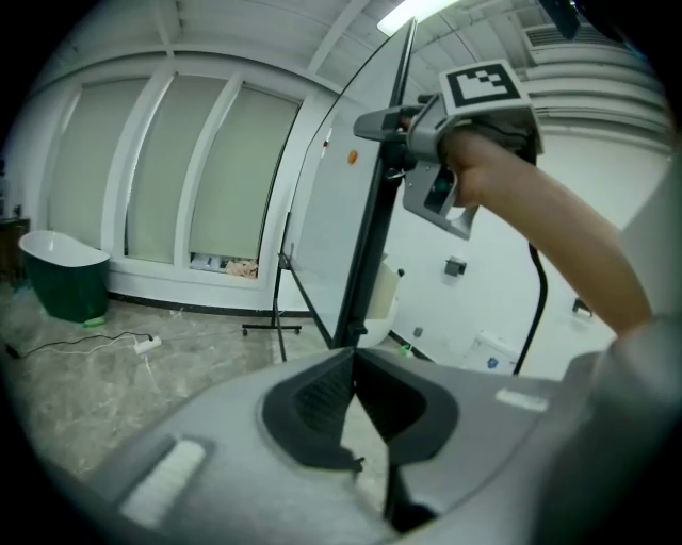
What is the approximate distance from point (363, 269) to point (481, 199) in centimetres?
14.7

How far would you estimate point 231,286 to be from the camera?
4.371ft

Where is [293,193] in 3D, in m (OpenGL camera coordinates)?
(-0.507, 0.758, -1.446)

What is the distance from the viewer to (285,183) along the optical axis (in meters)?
1.386

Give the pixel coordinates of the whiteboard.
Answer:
(336,214)

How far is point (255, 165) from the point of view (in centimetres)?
124.3

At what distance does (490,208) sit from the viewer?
4.04 inches

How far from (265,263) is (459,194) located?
1597 mm

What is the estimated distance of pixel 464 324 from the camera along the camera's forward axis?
1.119 meters

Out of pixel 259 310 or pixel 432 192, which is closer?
pixel 432 192

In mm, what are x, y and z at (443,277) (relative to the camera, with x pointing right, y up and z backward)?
(899, -64, -1337)

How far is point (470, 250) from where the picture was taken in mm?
1156

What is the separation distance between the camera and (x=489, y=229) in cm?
102.1

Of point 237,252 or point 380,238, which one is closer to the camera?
point 380,238

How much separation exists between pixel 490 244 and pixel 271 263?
6.360 feet

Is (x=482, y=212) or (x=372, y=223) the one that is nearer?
(x=372, y=223)

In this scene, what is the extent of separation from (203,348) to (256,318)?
612mm

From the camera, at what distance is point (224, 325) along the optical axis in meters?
1.193
